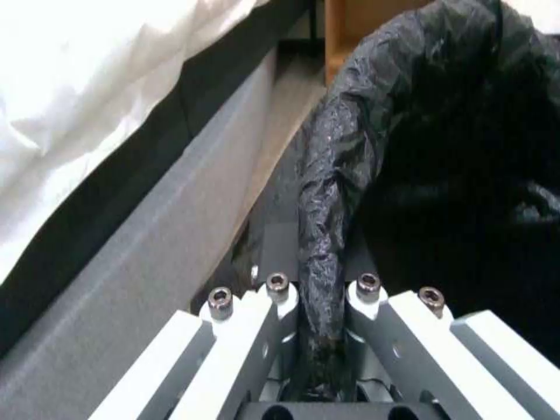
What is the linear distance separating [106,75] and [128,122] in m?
0.063

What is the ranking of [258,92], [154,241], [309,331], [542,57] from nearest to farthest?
1. [309,331]
2. [542,57]
3. [154,241]
4. [258,92]

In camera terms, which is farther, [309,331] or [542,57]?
[542,57]

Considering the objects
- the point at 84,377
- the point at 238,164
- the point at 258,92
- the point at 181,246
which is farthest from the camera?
the point at 258,92

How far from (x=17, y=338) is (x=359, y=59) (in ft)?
1.214

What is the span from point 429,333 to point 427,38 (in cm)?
10.6

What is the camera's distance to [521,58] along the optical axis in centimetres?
14.0

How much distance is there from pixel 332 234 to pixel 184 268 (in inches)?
17.35

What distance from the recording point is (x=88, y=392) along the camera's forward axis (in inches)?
14.10

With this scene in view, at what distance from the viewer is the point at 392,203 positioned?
0.184 meters

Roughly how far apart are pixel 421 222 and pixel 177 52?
0.346 m

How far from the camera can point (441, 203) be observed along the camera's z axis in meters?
0.186

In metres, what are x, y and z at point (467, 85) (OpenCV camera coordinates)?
(0.096, -0.050, 0.147)

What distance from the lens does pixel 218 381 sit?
66 mm

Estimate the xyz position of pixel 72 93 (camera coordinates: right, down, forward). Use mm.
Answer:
(-187, -81, 255)

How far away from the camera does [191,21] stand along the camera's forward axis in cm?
38.0

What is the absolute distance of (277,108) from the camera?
1013 mm

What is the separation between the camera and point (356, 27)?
1201 millimetres

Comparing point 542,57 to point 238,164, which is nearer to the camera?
point 542,57

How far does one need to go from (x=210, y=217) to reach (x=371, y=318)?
1.620 ft

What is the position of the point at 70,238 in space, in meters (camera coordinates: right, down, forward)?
(-0.237, 0.021, 0.320)

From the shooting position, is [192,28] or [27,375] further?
[192,28]

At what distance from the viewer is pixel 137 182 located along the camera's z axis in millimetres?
403
